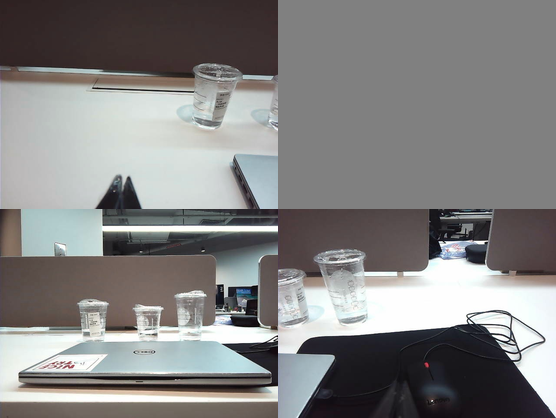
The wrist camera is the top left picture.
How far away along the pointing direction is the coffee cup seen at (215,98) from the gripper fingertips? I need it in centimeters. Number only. 28.3
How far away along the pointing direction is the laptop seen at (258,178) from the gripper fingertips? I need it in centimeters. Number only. 13.7
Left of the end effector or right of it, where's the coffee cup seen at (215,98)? right
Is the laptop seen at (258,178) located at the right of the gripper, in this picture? Yep
